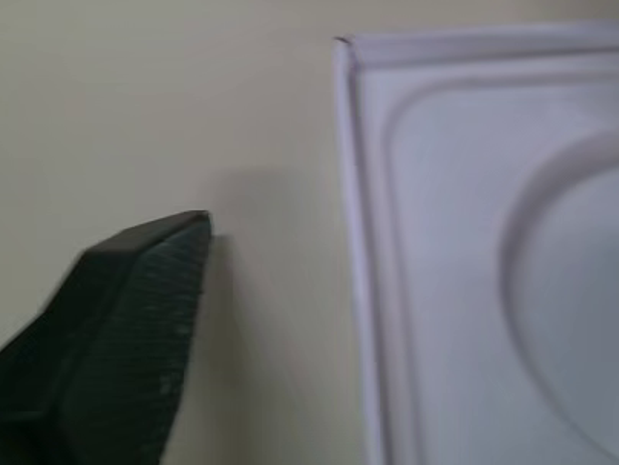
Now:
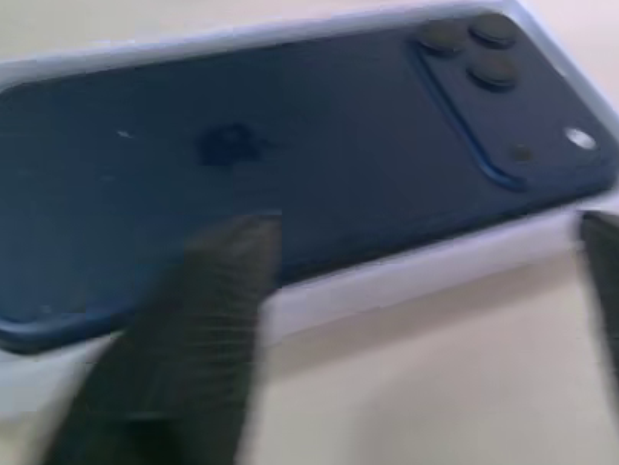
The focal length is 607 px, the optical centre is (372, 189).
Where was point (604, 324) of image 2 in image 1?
on the gripper
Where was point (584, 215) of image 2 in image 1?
on the gripper
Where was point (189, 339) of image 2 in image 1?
on the gripper
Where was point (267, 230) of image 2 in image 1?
on the gripper
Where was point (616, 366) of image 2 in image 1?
on the gripper
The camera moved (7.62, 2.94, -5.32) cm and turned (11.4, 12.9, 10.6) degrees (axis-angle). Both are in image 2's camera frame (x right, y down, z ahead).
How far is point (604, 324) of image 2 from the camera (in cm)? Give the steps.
Match in image 1: it moves with the camera, so can't triangulate
Depth ≈ 9.0 cm
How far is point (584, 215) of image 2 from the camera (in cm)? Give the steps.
Match in image 1: it moves with the camera, so can't triangulate
Depth ≈ 10.0 cm
